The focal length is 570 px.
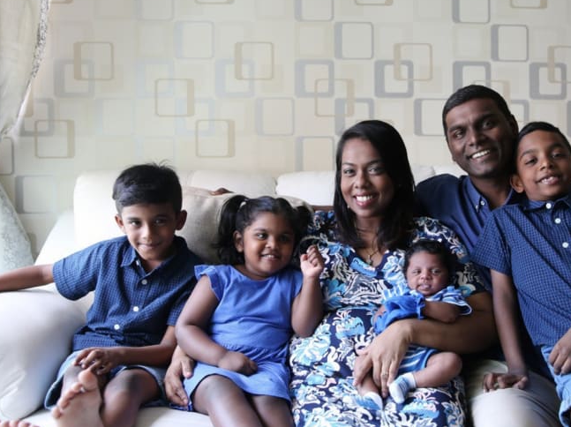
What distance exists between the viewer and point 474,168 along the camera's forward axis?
5.30ft

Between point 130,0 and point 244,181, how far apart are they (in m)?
1.01

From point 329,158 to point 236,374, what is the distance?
4.34 feet

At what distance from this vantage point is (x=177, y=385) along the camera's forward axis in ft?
4.62

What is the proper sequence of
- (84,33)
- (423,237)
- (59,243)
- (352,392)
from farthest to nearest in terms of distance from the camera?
(84,33) > (59,243) > (423,237) > (352,392)

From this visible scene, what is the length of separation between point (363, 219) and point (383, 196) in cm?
11

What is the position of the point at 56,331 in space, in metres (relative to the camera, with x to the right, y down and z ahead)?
(-0.58, 0.30, 1.49)

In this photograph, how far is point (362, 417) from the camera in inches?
47.4

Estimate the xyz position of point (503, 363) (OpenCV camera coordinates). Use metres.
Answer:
(0.57, 0.39, 1.47)

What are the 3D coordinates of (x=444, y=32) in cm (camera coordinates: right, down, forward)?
(70, -80, 247)

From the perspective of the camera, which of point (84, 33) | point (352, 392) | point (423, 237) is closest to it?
point (352, 392)

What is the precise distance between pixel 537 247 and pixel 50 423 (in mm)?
1225

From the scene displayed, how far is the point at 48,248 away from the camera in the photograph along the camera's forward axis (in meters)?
2.05

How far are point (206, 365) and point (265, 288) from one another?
25 cm

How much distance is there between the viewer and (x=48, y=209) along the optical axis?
2498 mm

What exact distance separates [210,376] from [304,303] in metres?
0.29

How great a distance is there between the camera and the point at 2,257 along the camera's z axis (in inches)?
88.8

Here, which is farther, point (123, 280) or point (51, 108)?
point (51, 108)

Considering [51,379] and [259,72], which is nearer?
[51,379]

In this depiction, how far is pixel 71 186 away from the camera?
8.17 feet

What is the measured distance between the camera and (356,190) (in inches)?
60.3

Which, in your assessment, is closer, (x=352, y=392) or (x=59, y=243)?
(x=352, y=392)

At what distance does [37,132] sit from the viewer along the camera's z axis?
97.1 inches
